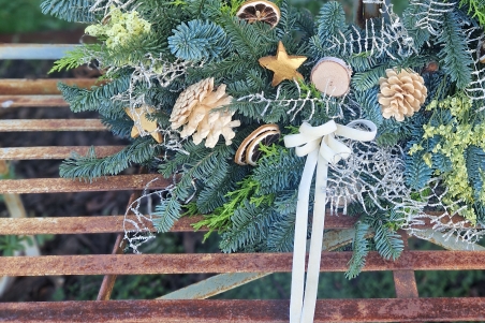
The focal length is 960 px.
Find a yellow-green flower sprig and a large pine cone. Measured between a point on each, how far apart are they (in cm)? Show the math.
Yellow-green flower sprig: pixel (455, 149), depth ≈ 82.3 cm
Large pine cone: pixel (204, 114), depth ≈ 78.7 cm
Offset across the image ≈ 21.3 cm
Depth offset = 82.3 - 78.7 = 3.6 cm
Distance = √(offset across the image² + depth offset²) = √(21.3² + 3.6²) = 21.6 cm
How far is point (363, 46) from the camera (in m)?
0.848
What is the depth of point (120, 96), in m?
0.815
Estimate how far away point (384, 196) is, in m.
0.826
